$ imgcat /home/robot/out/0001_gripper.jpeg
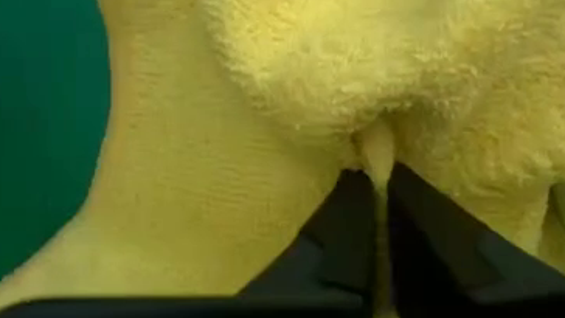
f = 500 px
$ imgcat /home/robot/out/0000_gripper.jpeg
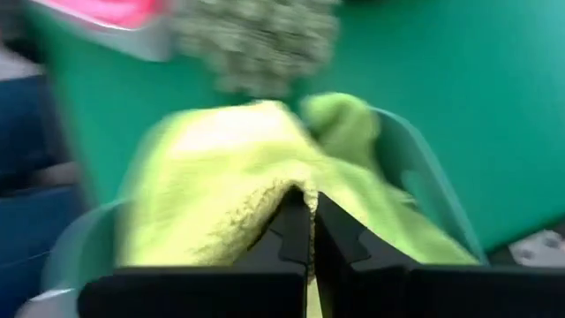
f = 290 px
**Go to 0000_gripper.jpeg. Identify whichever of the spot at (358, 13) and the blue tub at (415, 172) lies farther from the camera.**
The spot at (358, 13).

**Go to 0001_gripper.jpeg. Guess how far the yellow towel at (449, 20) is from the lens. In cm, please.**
Approx. 9.6 centimeters.

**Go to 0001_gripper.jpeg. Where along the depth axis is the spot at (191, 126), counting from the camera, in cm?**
Approx. 11.5 centimeters.

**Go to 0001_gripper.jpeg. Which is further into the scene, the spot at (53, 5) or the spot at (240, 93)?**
The spot at (53, 5).

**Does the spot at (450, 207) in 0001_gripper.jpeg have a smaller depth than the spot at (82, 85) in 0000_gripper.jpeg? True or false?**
True.

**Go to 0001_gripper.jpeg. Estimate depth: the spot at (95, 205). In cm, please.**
Approx. 12.2 centimeters.

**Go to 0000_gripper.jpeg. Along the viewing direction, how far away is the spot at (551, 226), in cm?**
Approx. 31.3 centimeters.

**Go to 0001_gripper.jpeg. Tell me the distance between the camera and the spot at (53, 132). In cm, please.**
Approx. 13.8 centimeters.

